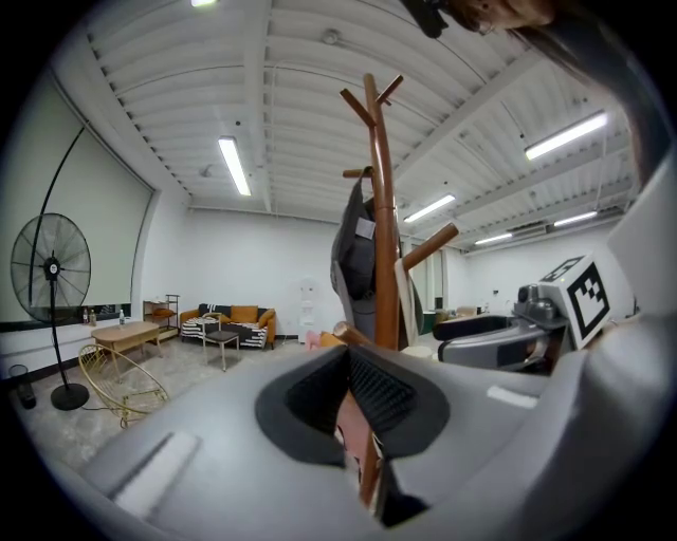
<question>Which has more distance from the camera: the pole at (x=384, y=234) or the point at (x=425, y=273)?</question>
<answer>The point at (x=425, y=273).</answer>
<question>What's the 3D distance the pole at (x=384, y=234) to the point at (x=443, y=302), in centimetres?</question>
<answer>526.9 centimetres.</answer>
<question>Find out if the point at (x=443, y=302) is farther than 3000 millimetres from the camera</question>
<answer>Yes.</answer>
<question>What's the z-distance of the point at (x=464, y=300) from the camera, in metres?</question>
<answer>4.415 metres.</answer>
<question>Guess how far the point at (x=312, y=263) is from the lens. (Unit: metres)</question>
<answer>3.348 metres.</answer>
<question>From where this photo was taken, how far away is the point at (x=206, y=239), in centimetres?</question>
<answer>270.0 centimetres.</answer>
